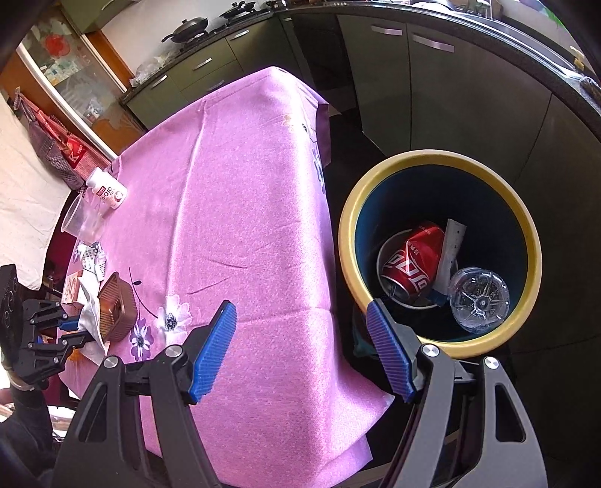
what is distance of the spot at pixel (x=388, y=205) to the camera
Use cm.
Its depth is about 27.8 centimeters.
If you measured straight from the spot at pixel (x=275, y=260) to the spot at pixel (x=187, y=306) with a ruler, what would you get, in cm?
approx 9.2 centimeters
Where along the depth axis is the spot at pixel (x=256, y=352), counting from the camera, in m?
I'd estimate 0.151 meters.
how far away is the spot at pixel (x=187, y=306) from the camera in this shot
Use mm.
Roughly 186 millimeters.
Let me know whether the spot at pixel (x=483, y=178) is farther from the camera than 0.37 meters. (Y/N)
N.
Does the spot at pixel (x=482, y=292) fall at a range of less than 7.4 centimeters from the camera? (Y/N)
N.
